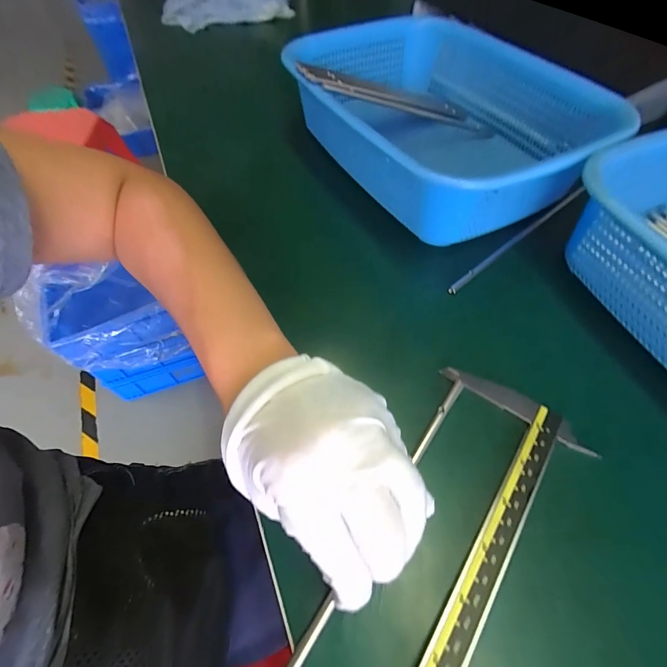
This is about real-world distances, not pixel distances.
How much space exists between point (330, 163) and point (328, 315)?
0.488ft

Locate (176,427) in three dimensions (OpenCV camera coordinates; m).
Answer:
(-0.449, 0.269, 1.021)

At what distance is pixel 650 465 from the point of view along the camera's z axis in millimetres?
434

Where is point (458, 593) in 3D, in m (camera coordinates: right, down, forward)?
(0.058, 0.121, 0.167)

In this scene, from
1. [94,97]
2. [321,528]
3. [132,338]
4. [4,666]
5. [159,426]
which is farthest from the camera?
[94,97]

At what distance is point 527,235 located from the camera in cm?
29.9

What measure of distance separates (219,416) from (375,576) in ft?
3.12

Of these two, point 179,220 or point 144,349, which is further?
point 144,349

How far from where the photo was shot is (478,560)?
0.17m

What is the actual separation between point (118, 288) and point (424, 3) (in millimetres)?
800

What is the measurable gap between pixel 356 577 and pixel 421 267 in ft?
0.77

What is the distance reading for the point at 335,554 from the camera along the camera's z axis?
0.488ft

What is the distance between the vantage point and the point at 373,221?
0.33 m

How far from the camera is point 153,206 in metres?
0.23

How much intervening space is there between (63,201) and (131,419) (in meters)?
0.94

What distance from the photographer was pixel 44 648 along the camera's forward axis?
0.704 ft

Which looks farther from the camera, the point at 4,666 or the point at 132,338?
the point at 132,338

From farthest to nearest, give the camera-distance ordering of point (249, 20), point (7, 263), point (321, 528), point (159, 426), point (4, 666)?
point (159, 426) → point (249, 20) → point (4, 666) → point (7, 263) → point (321, 528)

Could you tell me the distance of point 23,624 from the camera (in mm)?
209

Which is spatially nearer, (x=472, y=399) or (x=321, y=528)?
(x=321, y=528)

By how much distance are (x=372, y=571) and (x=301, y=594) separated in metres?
0.04

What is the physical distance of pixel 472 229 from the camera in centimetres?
28.3

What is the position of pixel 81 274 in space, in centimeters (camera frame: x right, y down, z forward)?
(-56.4, -13.2, 79.5)
